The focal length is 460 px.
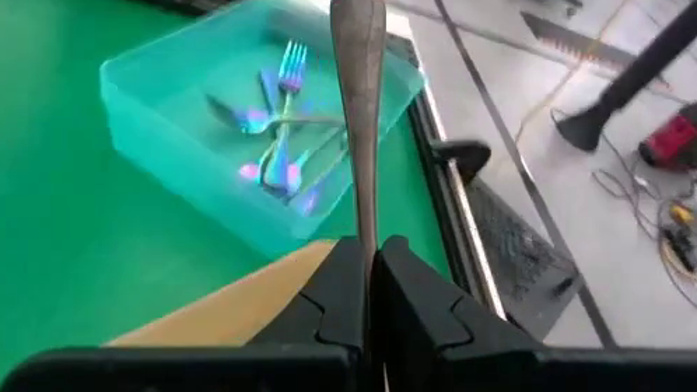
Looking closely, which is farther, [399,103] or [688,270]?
[688,270]

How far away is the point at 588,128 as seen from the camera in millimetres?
2522

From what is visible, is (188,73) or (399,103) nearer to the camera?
(188,73)

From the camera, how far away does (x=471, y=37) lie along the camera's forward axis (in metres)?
2.927

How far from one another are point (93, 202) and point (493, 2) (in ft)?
12.454

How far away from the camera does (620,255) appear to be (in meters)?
2.082

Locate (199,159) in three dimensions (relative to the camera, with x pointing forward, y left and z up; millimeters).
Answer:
(309, 103, 25)

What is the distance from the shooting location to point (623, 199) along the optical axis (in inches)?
94.77

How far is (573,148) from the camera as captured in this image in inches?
99.77

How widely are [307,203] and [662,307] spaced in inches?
83.75

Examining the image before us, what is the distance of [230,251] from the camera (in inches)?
12.95

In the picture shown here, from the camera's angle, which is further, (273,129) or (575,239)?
(575,239)

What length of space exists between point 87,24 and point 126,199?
8.18 inches

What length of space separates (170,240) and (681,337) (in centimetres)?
220.1

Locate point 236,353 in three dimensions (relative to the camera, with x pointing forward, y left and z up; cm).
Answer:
(3.7, 0.9, -1.3)

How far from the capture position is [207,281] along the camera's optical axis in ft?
1.007

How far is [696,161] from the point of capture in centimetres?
276.9
